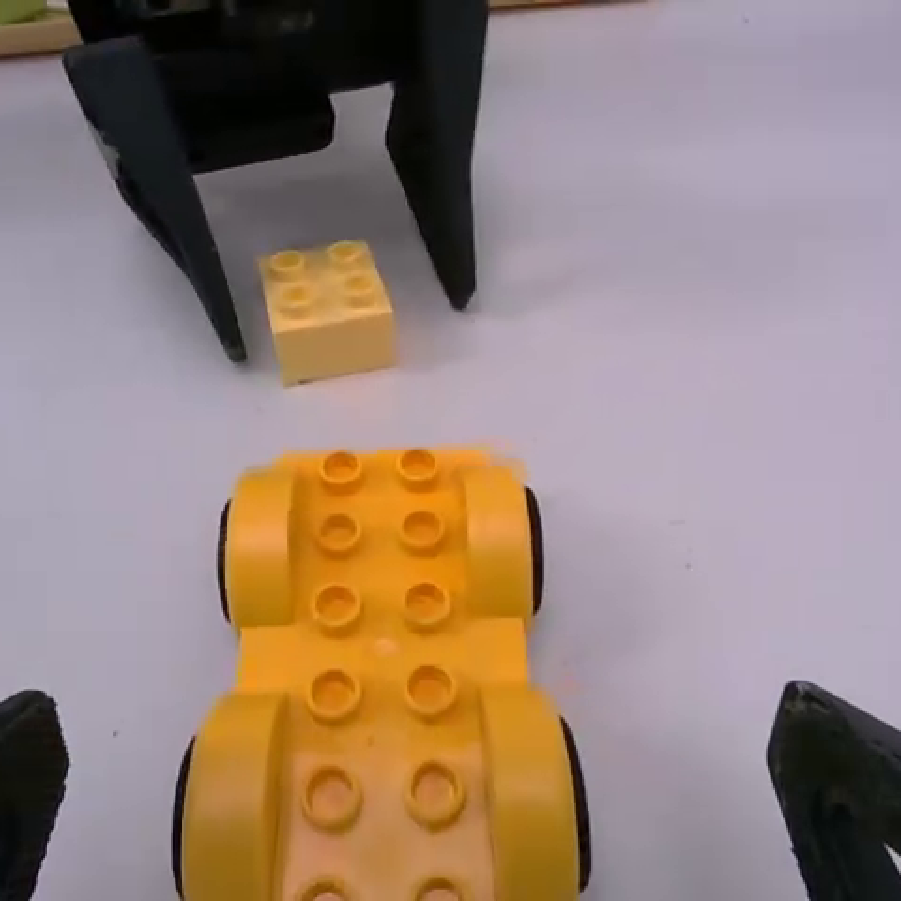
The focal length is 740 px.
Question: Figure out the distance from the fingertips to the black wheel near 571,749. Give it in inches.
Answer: 1.3

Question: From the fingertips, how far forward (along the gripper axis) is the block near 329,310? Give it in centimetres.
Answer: 11.9

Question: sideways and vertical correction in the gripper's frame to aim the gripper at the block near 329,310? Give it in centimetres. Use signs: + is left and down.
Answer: (+2.2, -2.4)

